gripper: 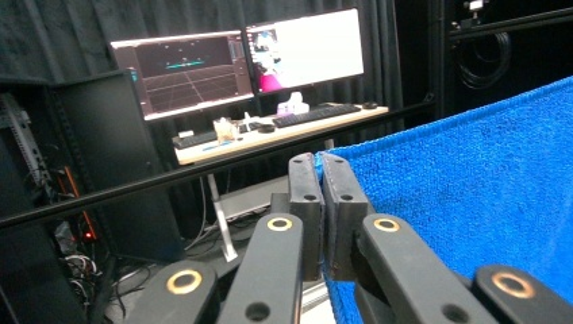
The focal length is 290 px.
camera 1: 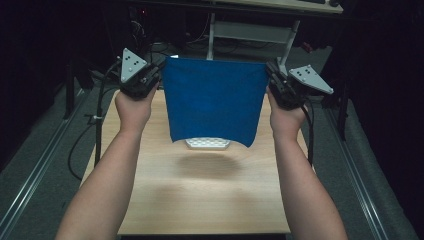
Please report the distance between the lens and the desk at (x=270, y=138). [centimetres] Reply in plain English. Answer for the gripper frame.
The camera is 122 cm from the desk at (x=270, y=138).
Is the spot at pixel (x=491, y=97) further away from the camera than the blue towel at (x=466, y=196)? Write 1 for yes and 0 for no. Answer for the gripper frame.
1
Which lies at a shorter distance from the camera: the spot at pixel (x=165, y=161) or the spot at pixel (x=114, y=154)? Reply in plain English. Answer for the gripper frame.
the spot at pixel (x=114, y=154)
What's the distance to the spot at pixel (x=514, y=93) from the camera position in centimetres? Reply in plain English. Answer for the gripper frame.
It's roughly 119 cm from the lens.
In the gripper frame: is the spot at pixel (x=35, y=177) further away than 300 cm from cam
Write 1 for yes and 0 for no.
0
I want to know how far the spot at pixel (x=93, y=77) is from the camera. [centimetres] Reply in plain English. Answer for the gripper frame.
I'd estimate 130 cm.
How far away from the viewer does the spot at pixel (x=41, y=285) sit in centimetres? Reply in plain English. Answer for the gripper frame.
Maybe 108 cm.
